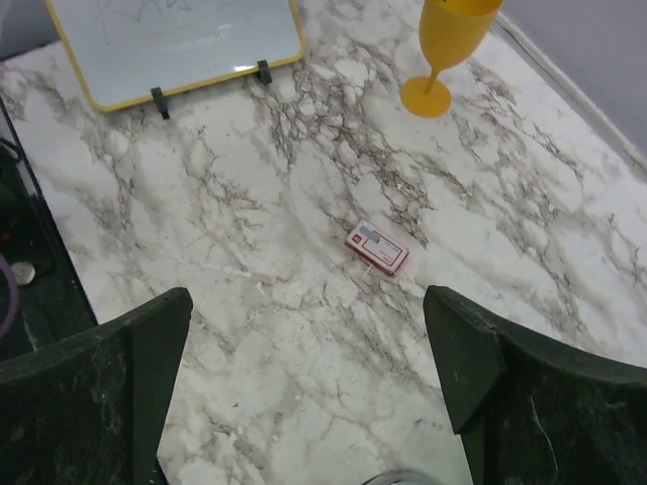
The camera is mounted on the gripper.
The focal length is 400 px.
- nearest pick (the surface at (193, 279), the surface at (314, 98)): surface at (193, 279)
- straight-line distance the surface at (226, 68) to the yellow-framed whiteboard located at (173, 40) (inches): 2.9
